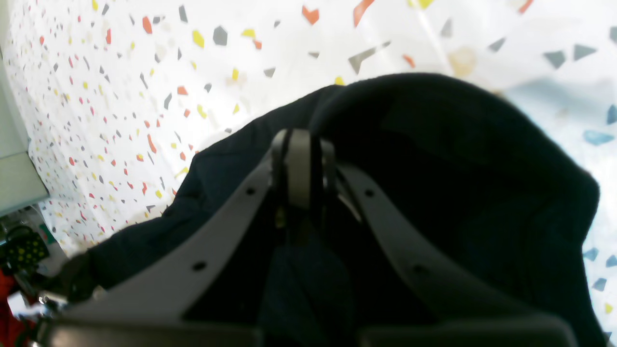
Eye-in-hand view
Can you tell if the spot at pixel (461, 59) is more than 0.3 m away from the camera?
No

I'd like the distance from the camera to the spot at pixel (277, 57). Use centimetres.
~16.8 cm

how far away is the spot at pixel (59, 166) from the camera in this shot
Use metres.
~0.433 m

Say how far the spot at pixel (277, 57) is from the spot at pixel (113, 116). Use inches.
~9.1 in

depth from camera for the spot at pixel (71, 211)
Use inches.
~18.7 in

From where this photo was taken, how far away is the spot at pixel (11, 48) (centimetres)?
~38.3 cm

